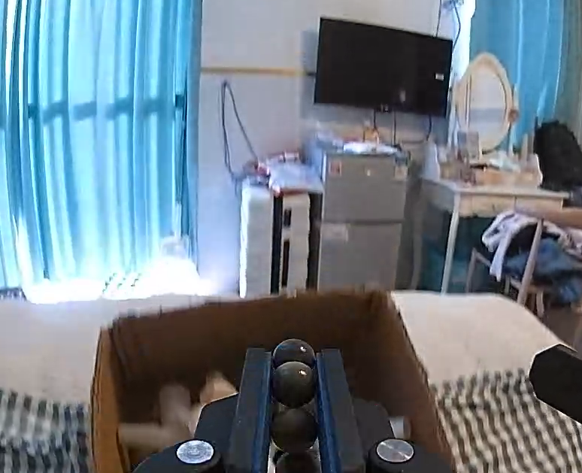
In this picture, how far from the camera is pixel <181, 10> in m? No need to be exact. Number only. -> 2.0
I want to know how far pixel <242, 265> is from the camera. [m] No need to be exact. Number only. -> 2.1
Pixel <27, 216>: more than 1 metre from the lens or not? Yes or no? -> Yes.
